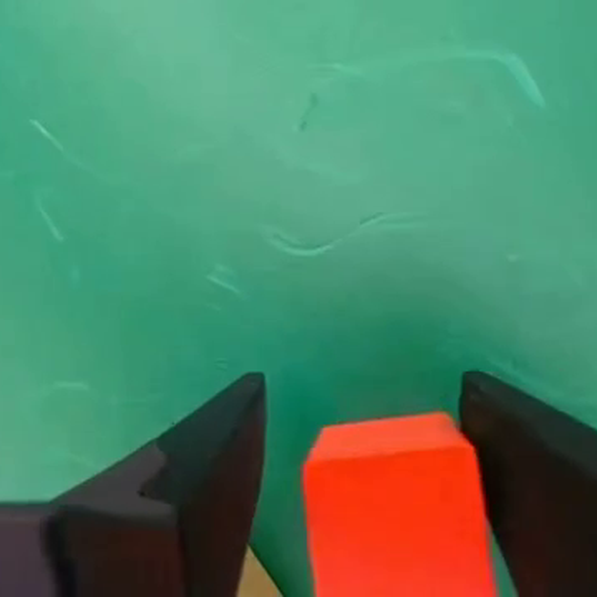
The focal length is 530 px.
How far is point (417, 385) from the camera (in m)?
0.12
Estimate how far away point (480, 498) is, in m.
0.08
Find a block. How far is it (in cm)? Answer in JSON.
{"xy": [393, 495], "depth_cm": 8.0}
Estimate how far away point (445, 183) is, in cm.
11.8
